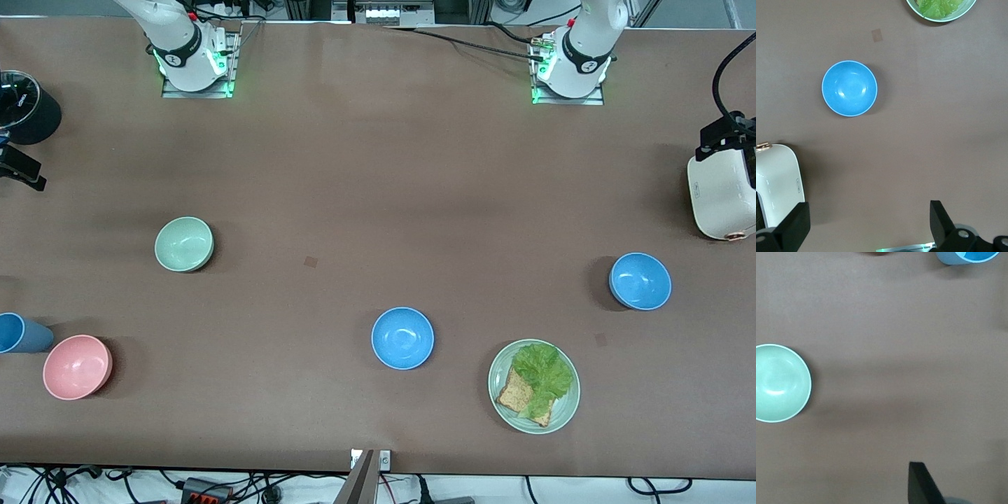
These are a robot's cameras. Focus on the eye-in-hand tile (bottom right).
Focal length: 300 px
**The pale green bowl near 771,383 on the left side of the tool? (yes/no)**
yes

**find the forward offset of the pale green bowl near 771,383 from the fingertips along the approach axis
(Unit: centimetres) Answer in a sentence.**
The gripper's remaining advance to be level with the pale green bowl near 771,383 is 38.5 centimetres.

